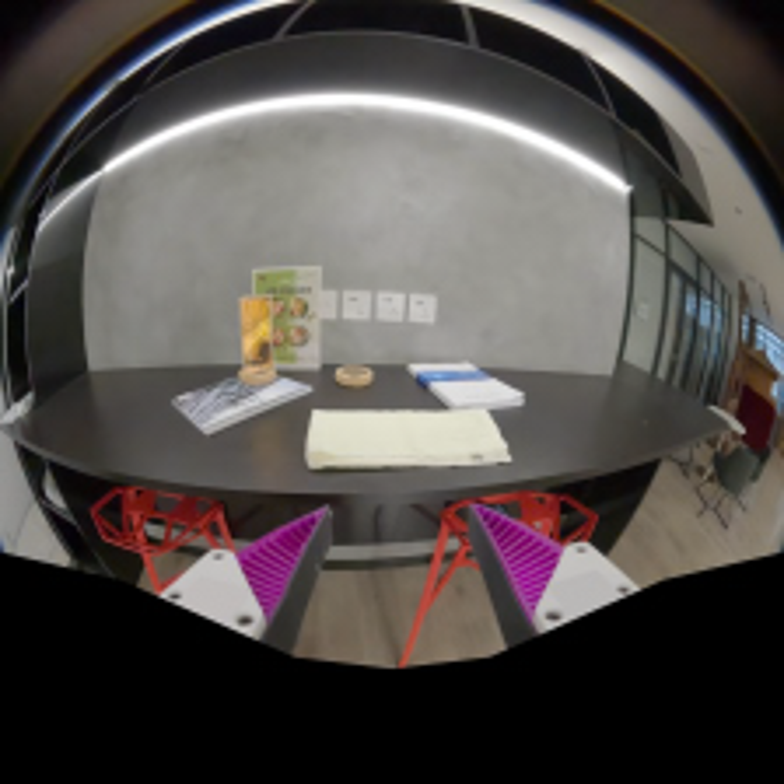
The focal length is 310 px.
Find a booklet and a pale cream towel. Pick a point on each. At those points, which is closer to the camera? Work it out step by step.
Booklet: pixel (229, 400), depth ≈ 63.7 cm
Pale cream towel: pixel (337, 439), depth ≈ 52.7 cm
Compare the depths: 52.7 < 63.7
Closer to the camera: pale cream towel
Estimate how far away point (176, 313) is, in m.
0.809
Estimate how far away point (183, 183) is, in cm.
64.4
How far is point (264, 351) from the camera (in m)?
0.732
